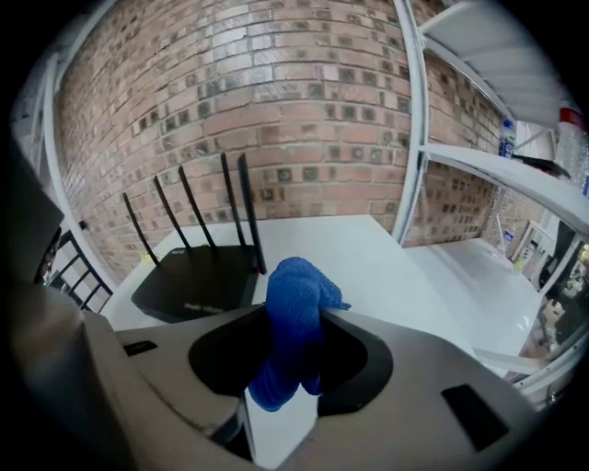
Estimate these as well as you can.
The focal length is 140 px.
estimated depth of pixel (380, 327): 6 centimeters
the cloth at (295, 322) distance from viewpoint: 8 centimeters
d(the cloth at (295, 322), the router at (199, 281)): 21 centimeters
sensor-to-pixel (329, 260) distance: 30 centimeters
